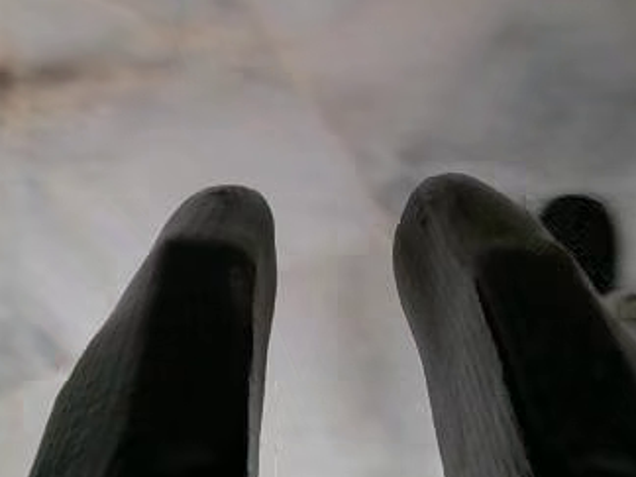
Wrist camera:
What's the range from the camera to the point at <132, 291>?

76 mm

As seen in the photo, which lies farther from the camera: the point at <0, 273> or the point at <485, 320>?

the point at <0, 273>

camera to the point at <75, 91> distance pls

692 mm

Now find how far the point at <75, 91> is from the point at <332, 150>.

235 mm

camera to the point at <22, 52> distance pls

705 mm

